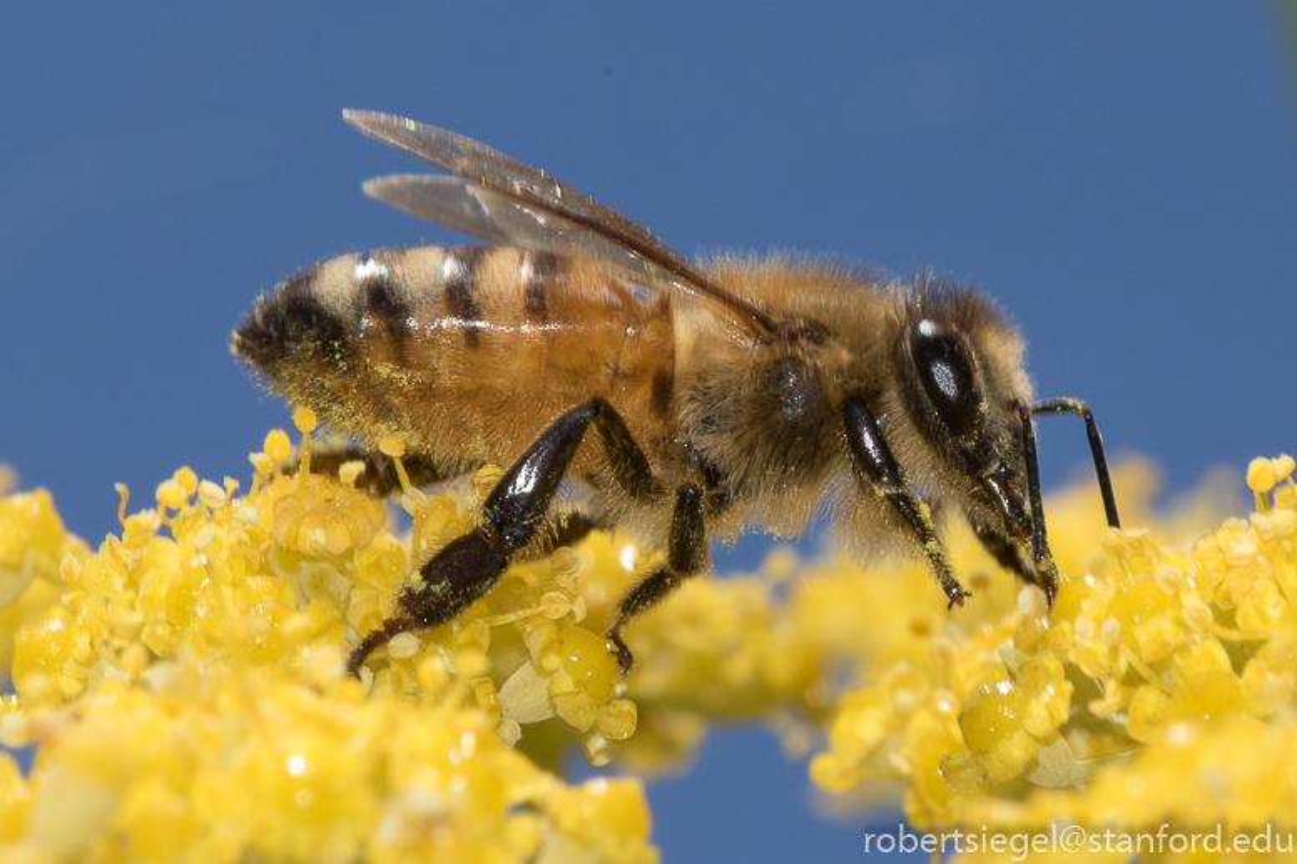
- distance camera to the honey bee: 0.04 m.
